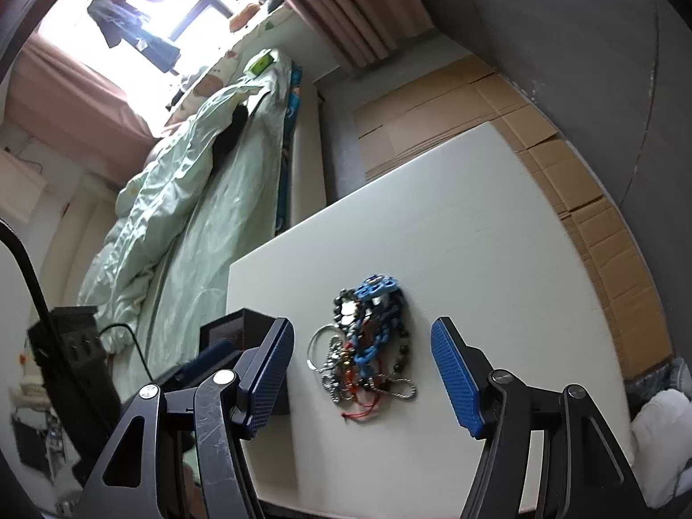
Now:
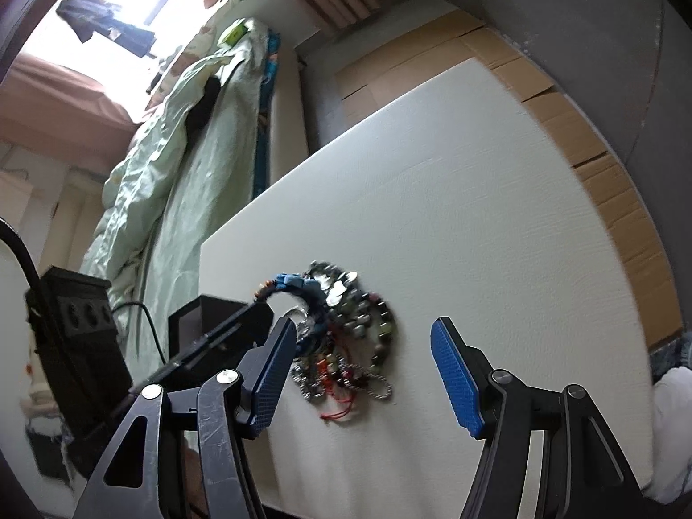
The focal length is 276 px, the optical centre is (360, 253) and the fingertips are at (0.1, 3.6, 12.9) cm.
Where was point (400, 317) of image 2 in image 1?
[418, 331]
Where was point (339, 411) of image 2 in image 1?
[361, 412]
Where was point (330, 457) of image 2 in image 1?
[351, 454]
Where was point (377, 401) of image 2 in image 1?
[400, 402]
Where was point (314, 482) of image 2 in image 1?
[333, 480]
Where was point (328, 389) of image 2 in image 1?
[354, 393]
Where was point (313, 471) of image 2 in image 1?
[334, 469]
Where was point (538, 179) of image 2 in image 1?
[534, 227]
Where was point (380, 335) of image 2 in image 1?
[401, 347]
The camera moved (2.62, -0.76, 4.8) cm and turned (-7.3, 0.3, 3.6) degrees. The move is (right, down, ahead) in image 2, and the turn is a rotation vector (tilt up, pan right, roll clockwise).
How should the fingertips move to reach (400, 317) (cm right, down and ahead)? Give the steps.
Same point in image 1: (418, 331)
Lens distortion: too large to triangulate
Depth by eye ≈ 18.1 cm
Right of the camera = (x − centre x) × depth / focal length = (400 − 360) × 18.1 / 276 = 2.6 cm
Down from the camera = (y − centre y) × depth / focal length = (317 − 253) × 18.1 / 276 = 4.2 cm
Offset = (right, down, depth) − fingertips = (2.6, 4.2, 18.1) − (0.1, 3.6, 12.9) = (2.5, 0.6, 5.2) cm
Between the fingers? no
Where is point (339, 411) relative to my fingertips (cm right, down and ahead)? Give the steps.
Same point in image 1: (361, 412)
Lens distortion: significant, but it mostly cancels in the depth
Corrected for the turn = (361, 412) rotated by (7.3, -0.3, -3.6) degrees = (368, 368)
Disparity in y = 368 − 411 = -43 px
Pixels from centre = 368 − 253 = 115 px
Depth = (focal length × move down − pixels from centre × move ahead) / disparity = (276 × (-0.76) − 115 × 4.8) / (-43) = (-209.76 − 552) / (-43) = -761.76 / (-43) = 17.7 cm
Right of the camera ≈ -1.5 cm
Down from the camera ≈ 11.6 cm
Offset = (right, down, depth) − fingertips = (-1.5, 11.6, 17.7) − (0.1, 3.6, 12.9) = (-1.6, 8.0, 4.8) cm
Between the fingers? no
